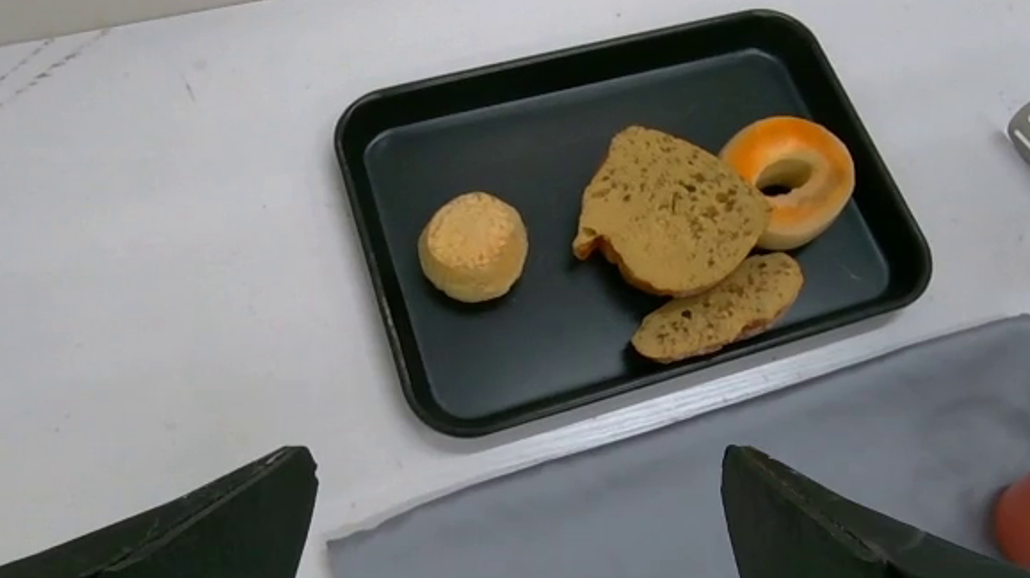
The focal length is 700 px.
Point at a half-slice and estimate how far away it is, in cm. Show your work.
Position in the image: (723, 305)
Edges: (643, 357), (800, 269)
Span in pixels = √((800 - 643)² + (357 - 269)²) = 180 px
Actual span ≈ 10.6 cm
Depth = focal length · actual span / span in pixels = 700 · 10.6 / 180 = 41.2 cm
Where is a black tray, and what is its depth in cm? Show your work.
Position in the image: (500, 367)
Edges: (372, 279), (868, 138)
Span in pixels = √((868 - 372)² + (279 - 138)²) = 516 px
Actual span ≈ 34.0 cm
Depth = focal length · actual span / span in pixels = 700 · 34.0 / 516 = 46.1 cm
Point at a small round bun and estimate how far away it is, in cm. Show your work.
Position in the image: (474, 246)
Edges: (439, 291), (510, 206)
Span in pixels = √((510 - 439)² + (291 - 206)²) = 111 px
Actual span ≈ 6.5 cm
Depth = focal length · actual span / span in pixels = 700 · 6.5 / 111 = 41.0 cm
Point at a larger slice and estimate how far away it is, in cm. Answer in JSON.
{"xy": [669, 212], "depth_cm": 41.6}
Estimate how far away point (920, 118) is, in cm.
49.9
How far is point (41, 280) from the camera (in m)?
0.422
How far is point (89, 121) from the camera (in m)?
0.458
